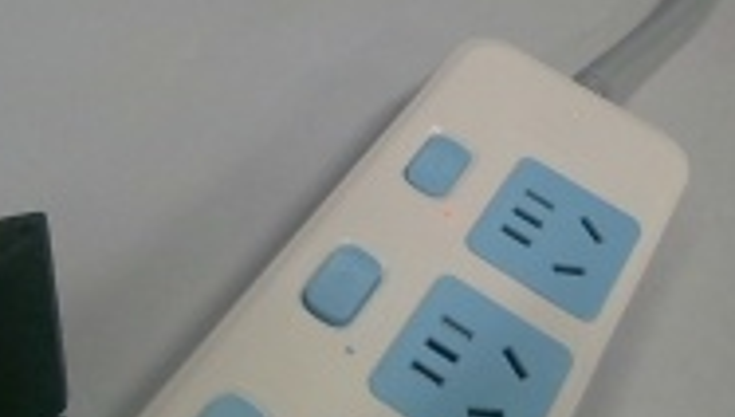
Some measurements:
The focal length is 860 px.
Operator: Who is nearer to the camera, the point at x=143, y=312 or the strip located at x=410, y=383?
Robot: The strip located at x=410, y=383 sits closer.
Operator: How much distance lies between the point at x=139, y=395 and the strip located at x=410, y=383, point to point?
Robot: They're about 6.5 cm apart.
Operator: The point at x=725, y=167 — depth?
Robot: Close to 26.5 cm.
